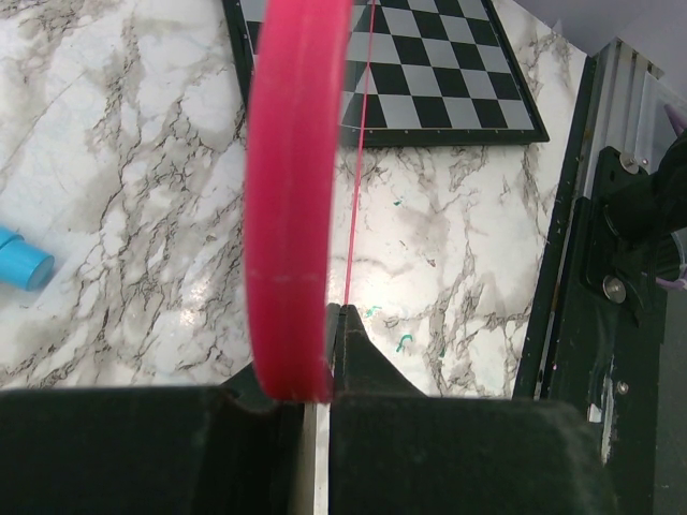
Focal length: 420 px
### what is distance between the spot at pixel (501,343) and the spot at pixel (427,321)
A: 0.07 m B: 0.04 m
A

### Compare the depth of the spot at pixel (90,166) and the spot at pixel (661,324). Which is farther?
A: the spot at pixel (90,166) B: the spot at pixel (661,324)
B

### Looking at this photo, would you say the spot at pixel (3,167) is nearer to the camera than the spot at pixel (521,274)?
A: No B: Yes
B

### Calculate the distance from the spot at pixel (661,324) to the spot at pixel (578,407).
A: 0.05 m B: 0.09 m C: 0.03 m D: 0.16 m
D

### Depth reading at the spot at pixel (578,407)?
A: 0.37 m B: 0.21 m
A

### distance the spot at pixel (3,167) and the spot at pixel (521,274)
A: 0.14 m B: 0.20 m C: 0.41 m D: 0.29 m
C

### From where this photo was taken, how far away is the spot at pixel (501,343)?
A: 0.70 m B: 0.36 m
B

